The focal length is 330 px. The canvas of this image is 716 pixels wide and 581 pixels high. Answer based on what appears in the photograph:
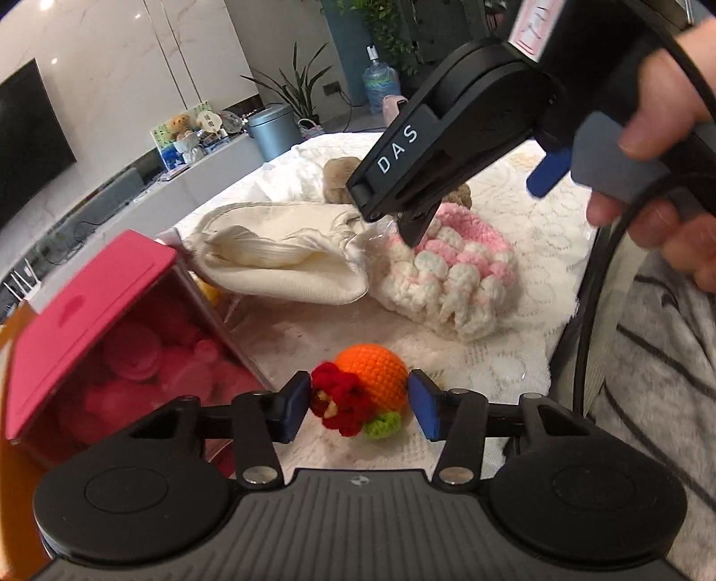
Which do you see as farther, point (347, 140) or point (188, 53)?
point (188, 53)

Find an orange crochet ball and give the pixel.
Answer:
(372, 371)

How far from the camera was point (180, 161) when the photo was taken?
1.493 metres

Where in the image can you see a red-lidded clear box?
[90, 304]

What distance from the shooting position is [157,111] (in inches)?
51.96

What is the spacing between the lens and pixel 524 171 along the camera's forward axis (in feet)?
0.934

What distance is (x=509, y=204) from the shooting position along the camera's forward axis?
0.252 metres

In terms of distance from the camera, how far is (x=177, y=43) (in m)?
1.203

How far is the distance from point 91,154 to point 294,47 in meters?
1.305

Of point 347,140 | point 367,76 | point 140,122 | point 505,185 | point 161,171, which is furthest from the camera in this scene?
point 367,76

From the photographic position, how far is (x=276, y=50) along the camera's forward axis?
5.382 feet

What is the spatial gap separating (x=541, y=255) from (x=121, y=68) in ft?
6.409

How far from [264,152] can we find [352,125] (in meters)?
0.881

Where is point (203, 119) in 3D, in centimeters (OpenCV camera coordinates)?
(-84.3, -96.4, 147.1)

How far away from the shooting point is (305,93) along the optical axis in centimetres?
173.2

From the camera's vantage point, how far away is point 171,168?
1.480 metres

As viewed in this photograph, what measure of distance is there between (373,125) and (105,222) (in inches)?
68.16

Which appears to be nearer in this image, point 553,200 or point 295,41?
point 553,200

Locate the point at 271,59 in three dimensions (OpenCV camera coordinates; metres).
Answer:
(-0.553, -1.506, 1.650)
